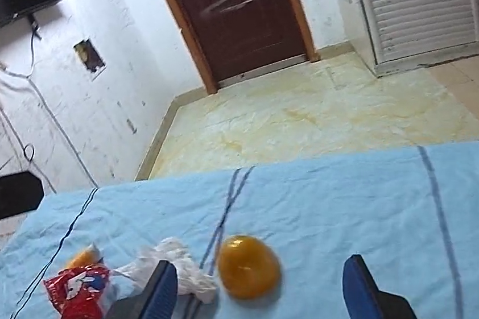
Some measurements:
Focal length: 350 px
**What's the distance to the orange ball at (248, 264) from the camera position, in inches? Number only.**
8.4

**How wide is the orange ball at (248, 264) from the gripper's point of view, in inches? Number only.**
1.5

